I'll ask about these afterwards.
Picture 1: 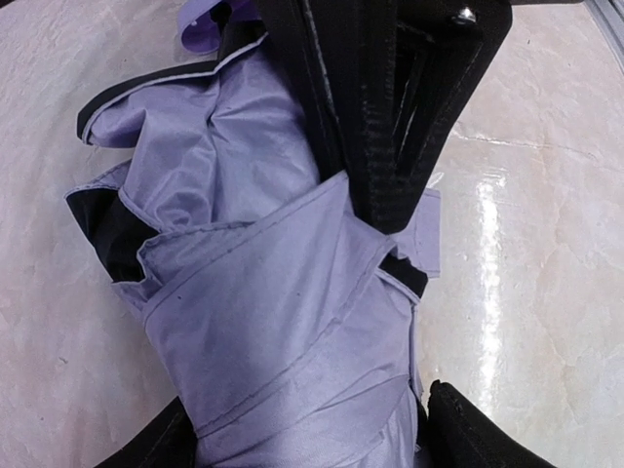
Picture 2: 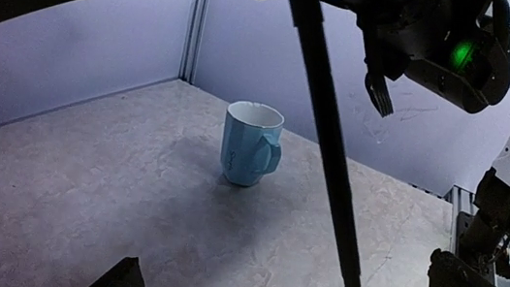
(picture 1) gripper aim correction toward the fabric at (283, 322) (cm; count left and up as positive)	0.7, 4.5
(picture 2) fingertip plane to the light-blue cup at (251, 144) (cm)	33.5
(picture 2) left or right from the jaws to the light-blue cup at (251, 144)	left
